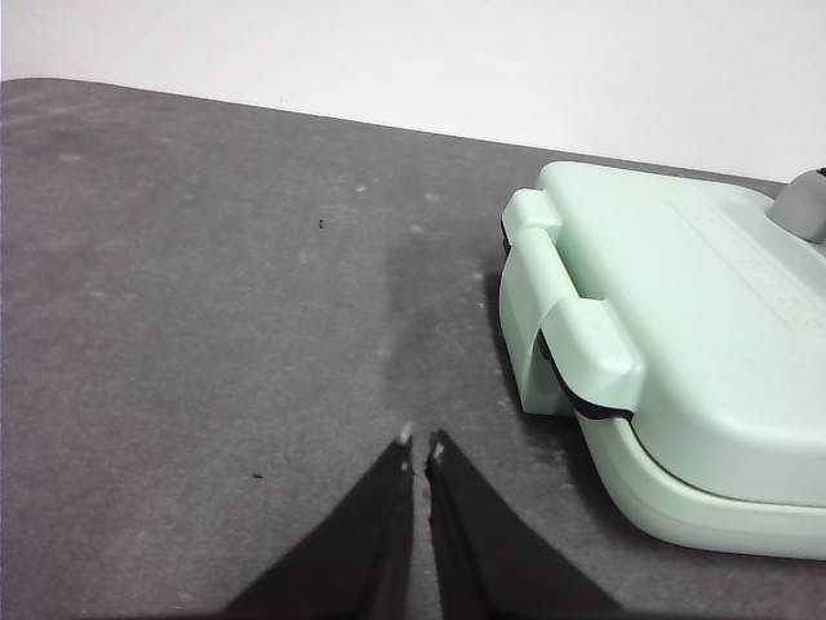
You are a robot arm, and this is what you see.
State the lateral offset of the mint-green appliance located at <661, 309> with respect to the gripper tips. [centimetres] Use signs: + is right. +9.9
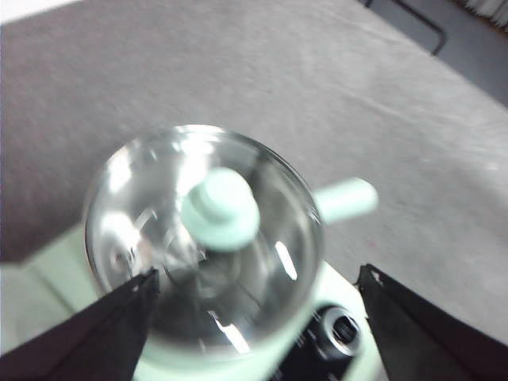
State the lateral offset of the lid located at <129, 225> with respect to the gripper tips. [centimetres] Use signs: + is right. -8.6
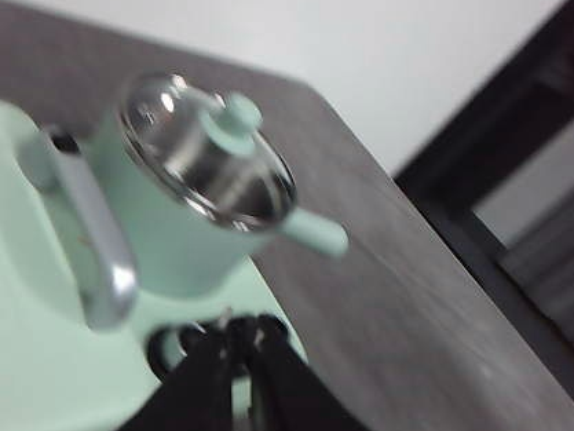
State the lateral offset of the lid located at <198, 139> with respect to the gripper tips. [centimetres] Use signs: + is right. -3.2
